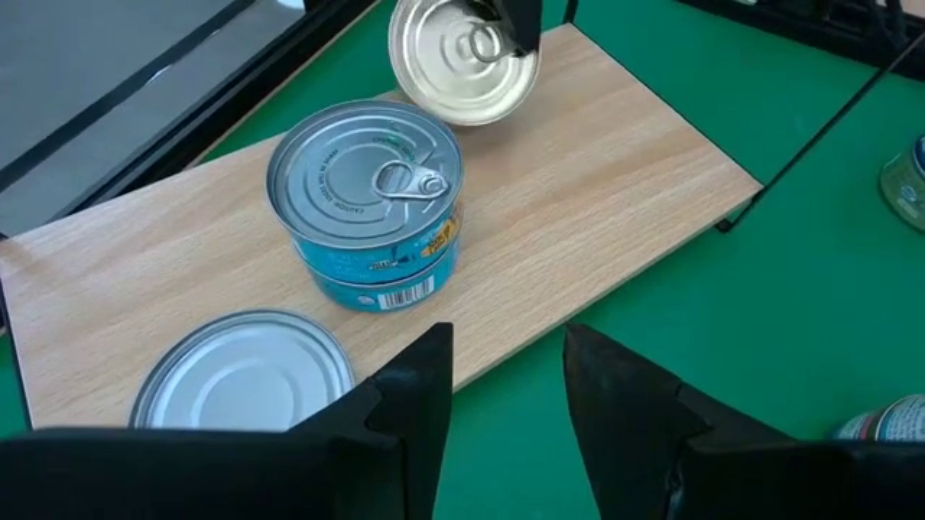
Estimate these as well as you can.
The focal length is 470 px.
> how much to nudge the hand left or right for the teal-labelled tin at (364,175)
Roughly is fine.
Left 55 mm
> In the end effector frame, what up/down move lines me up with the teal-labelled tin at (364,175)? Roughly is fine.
Up 22 mm
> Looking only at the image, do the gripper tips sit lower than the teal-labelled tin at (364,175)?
Yes
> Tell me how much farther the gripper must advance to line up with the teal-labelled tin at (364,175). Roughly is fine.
Approx. 110 mm
